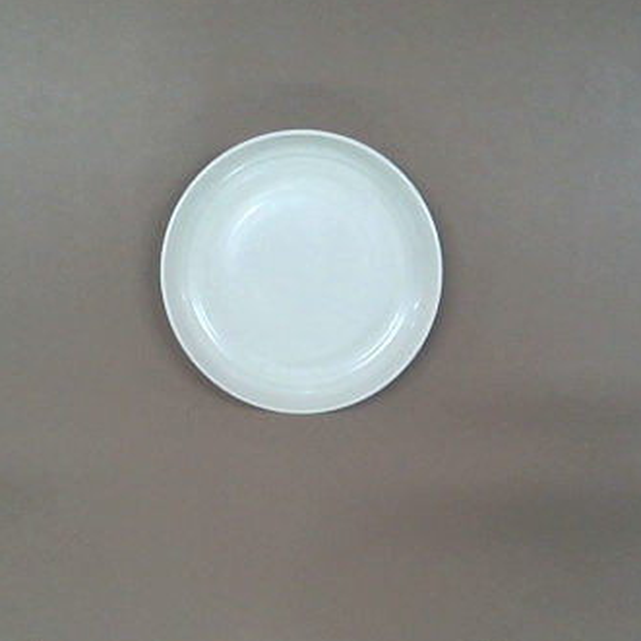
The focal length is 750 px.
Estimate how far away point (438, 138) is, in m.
0.531
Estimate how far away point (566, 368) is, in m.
0.570
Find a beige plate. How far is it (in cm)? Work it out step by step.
Position in the image: (301, 272)
Edges: (301, 130), (301, 415)
Size in pixels = 415 - 130 = 285 px
Physical size ≈ 20.0 cm
Distance from the camera = focal length · physical size / size in pixels = 750 · 20.0 / 285 = 52.6 cm
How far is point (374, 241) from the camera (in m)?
0.541
